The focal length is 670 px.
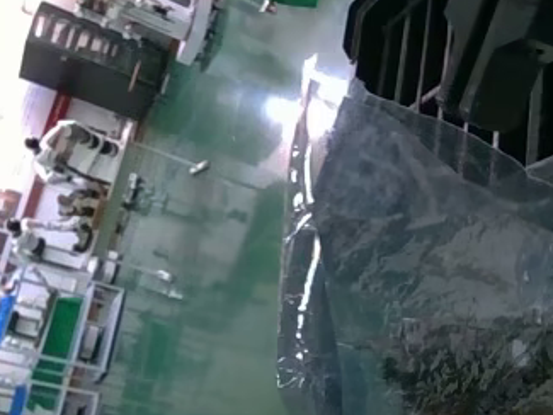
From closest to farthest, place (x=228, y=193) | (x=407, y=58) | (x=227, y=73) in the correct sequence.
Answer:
(x=407, y=58), (x=228, y=193), (x=227, y=73)

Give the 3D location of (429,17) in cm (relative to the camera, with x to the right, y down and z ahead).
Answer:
(15.6, -19.1, 69.0)

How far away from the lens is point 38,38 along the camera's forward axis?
723.1cm

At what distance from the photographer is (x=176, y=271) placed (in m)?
5.169

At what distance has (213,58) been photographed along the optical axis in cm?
629.6

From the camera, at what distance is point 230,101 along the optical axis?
17.356 ft

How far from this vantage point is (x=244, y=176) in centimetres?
436.1

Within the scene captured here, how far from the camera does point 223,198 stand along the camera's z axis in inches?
181.79

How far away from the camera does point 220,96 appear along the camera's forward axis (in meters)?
5.643

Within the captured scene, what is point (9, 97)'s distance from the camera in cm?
754.6

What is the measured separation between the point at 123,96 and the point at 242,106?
119.57 inches

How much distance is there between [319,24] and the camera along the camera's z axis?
3.950 metres

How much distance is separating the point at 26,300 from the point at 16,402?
0.962 m

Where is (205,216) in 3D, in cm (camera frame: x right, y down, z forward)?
(-51.4, 7.4, 488.7)

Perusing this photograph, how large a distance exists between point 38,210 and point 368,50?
7104 millimetres

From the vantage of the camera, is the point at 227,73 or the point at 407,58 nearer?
the point at 407,58

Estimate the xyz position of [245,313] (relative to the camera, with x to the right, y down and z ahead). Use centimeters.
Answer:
(-16.2, 57.0, 354.7)

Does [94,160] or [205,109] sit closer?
[94,160]

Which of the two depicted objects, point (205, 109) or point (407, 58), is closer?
point (407, 58)

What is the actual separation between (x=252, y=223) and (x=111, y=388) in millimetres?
3007

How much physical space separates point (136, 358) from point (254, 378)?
103.28 inches

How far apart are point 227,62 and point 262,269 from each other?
2743mm

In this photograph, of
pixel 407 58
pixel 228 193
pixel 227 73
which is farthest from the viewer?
pixel 227 73
